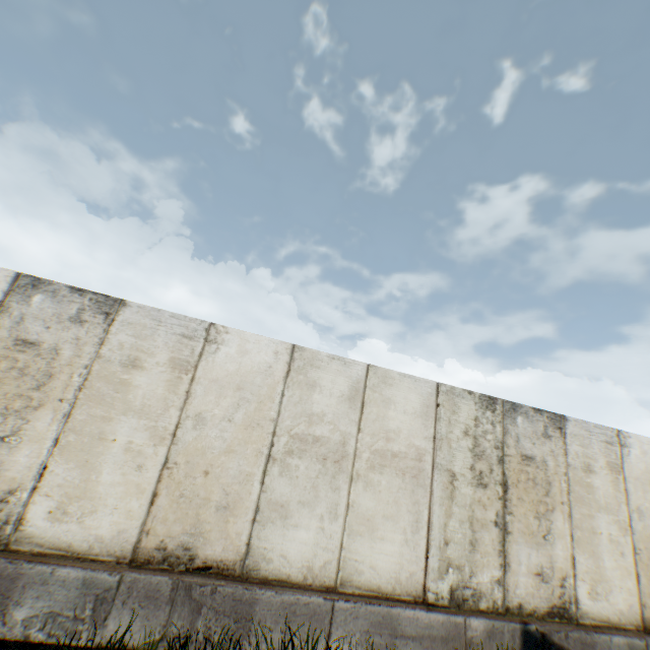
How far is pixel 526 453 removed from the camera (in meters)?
5.30

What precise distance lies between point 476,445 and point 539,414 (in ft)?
4.69

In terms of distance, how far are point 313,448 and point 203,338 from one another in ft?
7.07

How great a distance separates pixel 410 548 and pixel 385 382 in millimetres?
2248

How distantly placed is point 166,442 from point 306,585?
8.06ft

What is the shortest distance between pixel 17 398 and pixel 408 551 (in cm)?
525

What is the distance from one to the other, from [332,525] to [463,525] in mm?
1964

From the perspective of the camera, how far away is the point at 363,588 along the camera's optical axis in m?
4.11

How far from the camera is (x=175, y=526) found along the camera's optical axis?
3.82 m

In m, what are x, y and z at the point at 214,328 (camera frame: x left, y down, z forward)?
(1.57, 0.05, 4.63)

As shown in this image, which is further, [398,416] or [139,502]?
[398,416]

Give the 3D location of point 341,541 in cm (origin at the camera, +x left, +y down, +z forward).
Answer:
(-22, 281, 421)

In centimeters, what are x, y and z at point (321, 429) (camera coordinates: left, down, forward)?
(5, 147, 459)

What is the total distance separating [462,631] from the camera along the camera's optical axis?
13.9ft

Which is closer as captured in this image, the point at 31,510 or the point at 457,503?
the point at 31,510

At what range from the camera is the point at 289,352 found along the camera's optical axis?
4805 mm

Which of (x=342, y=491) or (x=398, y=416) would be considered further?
(x=398, y=416)

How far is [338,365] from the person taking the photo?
194 inches

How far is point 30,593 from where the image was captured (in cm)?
331

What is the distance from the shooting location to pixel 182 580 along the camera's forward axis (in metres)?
3.65

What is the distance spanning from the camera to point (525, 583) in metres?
4.65
